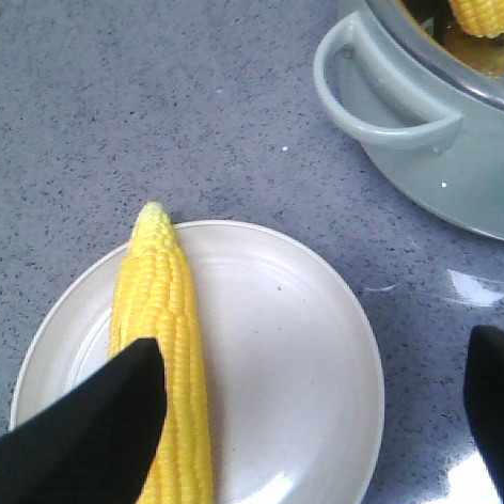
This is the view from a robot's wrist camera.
Query: how far left or right do the fingers have to go to be in line with the corn at pixel column 154, row 301
(Unit: centimeters) A rough figure will do.
Result: left by 8
Query: Does the cream plate lie closer than 26 cm to the tips of the claw?
Result: yes
Query: Tell me how much farther the gripper must advance to line up with the corn at pixel column 154, row 301. (Unit: centimeters) A rough figure will do.
Result: 14
